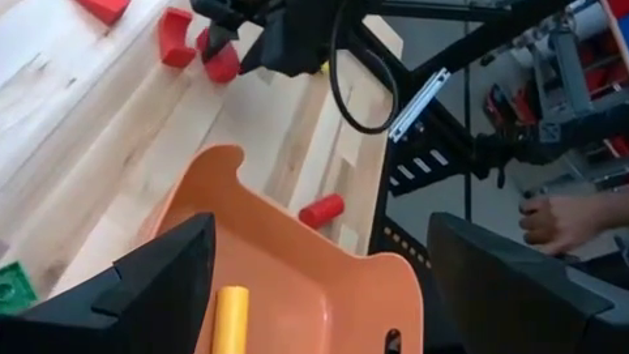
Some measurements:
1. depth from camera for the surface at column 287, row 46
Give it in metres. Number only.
0.384
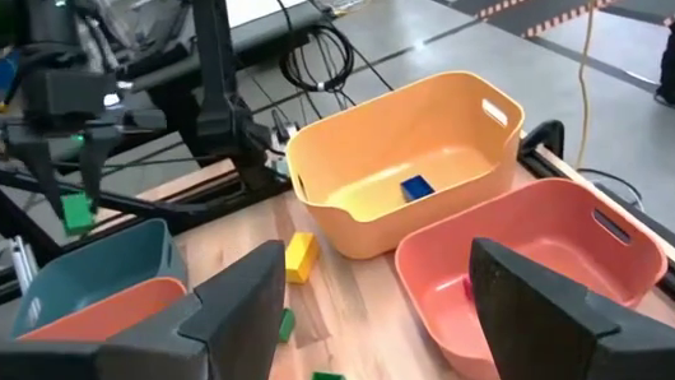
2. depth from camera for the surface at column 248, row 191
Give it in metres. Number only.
0.691
